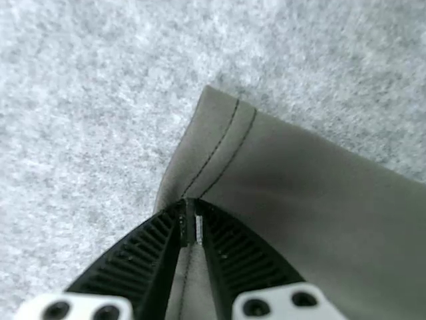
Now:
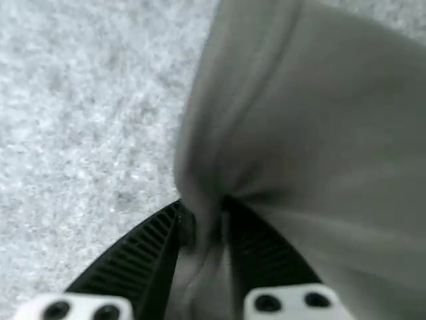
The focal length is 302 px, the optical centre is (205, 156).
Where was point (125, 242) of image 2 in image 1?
on the gripper
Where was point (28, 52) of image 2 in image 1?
[74, 197]
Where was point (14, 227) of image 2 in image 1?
out of view
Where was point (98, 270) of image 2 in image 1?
on the gripper
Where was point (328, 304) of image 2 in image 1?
on the gripper
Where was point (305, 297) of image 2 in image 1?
on the gripper
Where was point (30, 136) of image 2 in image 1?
[72, 257]
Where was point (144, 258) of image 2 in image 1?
on the gripper
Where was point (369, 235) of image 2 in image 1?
out of view
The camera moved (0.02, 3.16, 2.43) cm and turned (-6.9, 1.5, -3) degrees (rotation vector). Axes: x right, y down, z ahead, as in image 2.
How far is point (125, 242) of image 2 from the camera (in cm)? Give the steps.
Same point in image 1: it moves with the camera, so can't triangulate
Depth ≈ 9.8 cm
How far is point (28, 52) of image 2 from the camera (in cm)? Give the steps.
Same point in image 1: (74, 197)
Lens distortion: small
With the camera's turn undone = (74, 197) rotated by (6.9, -1.5, 3) degrees = (65, 154)
Shift in y = 154 - 52 = 102 px
Pixels from centre = 154 - 156 = -2 px
Depth = (focal length × move down - pixels from centre × move ahead) / shift = (302 × 3.16 - (-2) × 2.43) / 102 = (954.32 - (-4.86)) / 102 = 959.18 / 102 = 9.4 cm
